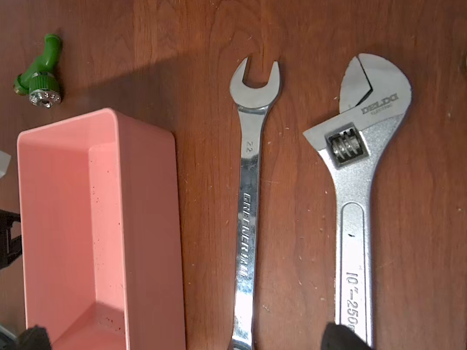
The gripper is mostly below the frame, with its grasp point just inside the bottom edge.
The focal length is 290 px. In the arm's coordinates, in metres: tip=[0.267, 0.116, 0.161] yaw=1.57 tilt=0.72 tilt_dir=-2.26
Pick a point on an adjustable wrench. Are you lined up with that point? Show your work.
Adjustable wrench: at (356, 175)
Spot straight below the gripper: (306, 248)
Offset right in the picture ≈ 0.032 m
Offset up in the picture ≈ 0.052 m
Picture right, in the arm's axes = (cos(yaw), sin(yaw)) = (cos(1.57), sin(1.57)) = (0.001, 1.000)
Picture up, in the arm's axes = (-sin(yaw), cos(yaw)) = (-1.000, 0.001)
Move = offset right · picture right + offset up · picture up = 0.032 · (0.001, 1.000) + 0.052 · (-1.000, 0.001) = (-0.052, 0.032) m
New position = tip + move = (0.267, 0.116) + (-0.052, 0.032) = (0.215, 0.148) m
Distance to move = √((-0.052)² + 0.032²) = 0.061 m
Lined up (within 0.02 m)? 0.061 ≥ 0.02, so no
